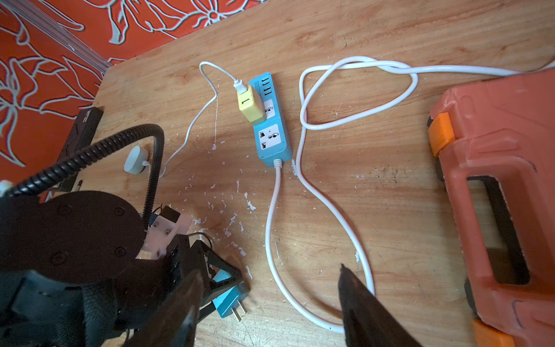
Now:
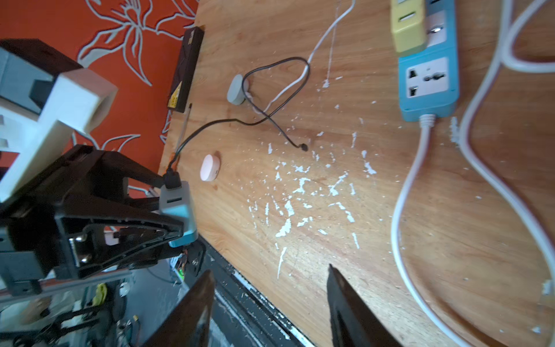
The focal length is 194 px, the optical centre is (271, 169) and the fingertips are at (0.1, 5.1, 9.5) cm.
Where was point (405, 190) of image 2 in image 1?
[270, 214]
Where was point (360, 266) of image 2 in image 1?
[255, 295]
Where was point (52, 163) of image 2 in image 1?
out of view
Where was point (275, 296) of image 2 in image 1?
out of view
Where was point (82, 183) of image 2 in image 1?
out of view
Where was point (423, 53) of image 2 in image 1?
[265, 122]
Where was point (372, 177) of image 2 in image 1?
[254, 212]
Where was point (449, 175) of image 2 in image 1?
[297, 197]
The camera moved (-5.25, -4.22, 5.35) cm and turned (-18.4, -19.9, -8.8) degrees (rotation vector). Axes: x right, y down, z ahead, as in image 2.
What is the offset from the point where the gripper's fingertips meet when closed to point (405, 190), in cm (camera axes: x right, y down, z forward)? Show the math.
Same point in image 1: (270, 214)
Lens distortion: small
With the camera's turn undone = (270, 214) rotated by (18.4, 19.9, 8.8) degrees = (337, 156)
Disparity in x = 337 - 405 = -68 px
Pixels from centre = 337 - 271 = 66 px
Depth = (focal length * move right - pixels from centre * move ahead) / disparity = (194 * (-5.25) - 66 * 5.35) / (-68) = (-1018.5 - 353.1) / (-68) = -1371.6 / (-68) = 20.2 cm
Right of the camera ≈ 14.0 cm
Down from the camera ≈ 2.0 cm
Offset = (right, down, depth) - fingertips = (14.0, 2.0, 20.2) - (0.1, 5.1, 9.5) = (13.9, -3.1, 10.7) cm
If I closed now, would that point be between the fingertips? no
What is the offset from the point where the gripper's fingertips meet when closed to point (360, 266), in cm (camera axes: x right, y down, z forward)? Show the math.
Same point in image 1: (255, 295)
Lens distortion: small
With the camera's turn undone = (255, 295) rotated by (18.4, 19.9, 8.8) degrees = (309, 222)
Disparity in x = 309 - 360 = -51 px
Pixels from centre = 309 - 271 = 38 px
Depth = (focal length * move right - pixels from centre * move ahead) / disparity = (194 * (-5.25) - 38 * 5.35) / (-51) = (-1018.5 - 203.3) / (-51) = -1221.8 / (-51) = 24.0 cm
Right of the camera ≈ 11.0 cm
Down from the camera ≈ 11.2 cm
Offset = (right, down, depth) - fingertips = (11.0, 11.2, 24.0) - (0.1, 5.1, 9.5) = (10.9, 6.1, 14.5) cm
If I closed now, would that point be between the fingertips? no
